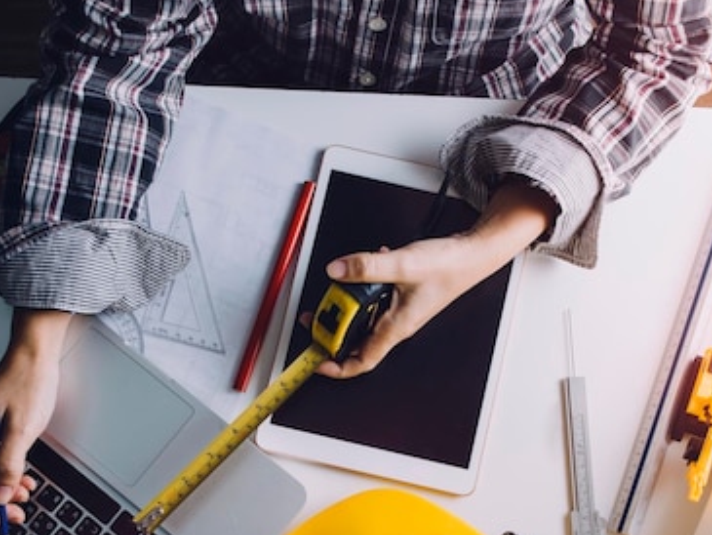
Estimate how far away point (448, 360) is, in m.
0.711
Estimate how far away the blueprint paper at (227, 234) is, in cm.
73.9
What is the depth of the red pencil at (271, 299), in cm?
72.8
